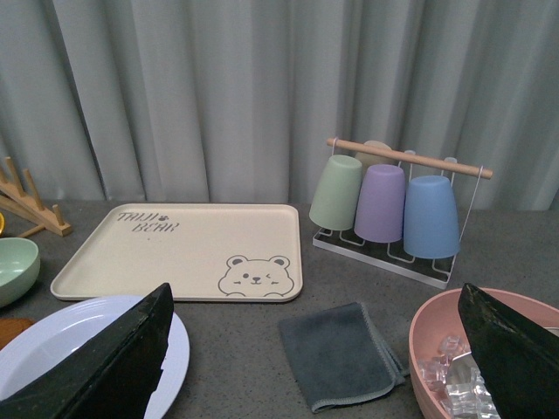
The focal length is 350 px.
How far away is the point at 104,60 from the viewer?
2.019 feet

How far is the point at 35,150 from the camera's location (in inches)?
27.75

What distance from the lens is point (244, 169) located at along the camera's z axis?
28.48 inches

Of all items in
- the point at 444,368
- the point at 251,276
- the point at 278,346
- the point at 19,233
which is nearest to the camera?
the point at 444,368

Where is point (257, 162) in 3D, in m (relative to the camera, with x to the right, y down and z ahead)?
(-0.047, -0.105, 0.714)

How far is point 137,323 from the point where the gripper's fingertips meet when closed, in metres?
0.046

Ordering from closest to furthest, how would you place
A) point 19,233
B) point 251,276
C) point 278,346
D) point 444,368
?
1. point 444,368
2. point 278,346
3. point 251,276
4. point 19,233

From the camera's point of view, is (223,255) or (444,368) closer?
(444,368)

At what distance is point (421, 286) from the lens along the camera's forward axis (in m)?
0.536

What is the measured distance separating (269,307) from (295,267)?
3.78 inches

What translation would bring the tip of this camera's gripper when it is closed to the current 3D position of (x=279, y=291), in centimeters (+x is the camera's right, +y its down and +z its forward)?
(-0.8, 9.4, 42.0)

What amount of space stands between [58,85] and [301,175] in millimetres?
499

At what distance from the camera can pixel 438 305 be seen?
0.377 m

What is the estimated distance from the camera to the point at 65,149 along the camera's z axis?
70.8cm

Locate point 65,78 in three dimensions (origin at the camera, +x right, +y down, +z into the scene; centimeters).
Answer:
(-40.4, -25.5, 64.7)

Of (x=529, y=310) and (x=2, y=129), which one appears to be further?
(x=2, y=129)

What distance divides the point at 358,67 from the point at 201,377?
59.1 centimetres

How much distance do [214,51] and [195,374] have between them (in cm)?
51.8

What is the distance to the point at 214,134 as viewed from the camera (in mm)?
693

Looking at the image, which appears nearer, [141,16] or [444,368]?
[444,368]

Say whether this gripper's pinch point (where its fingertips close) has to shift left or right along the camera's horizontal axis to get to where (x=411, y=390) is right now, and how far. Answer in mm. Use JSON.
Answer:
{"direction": "right", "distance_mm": 138}

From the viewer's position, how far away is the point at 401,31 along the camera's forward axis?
23.63 inches

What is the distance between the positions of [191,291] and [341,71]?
1.518 ft

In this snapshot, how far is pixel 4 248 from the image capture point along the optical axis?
54.8 centimetres

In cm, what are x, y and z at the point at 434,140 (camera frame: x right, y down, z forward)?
(30.9, -14.8, 69.4)

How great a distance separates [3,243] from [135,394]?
0.618 meters

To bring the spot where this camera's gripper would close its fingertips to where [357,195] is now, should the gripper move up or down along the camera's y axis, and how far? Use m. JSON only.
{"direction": "up", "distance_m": 0.051}
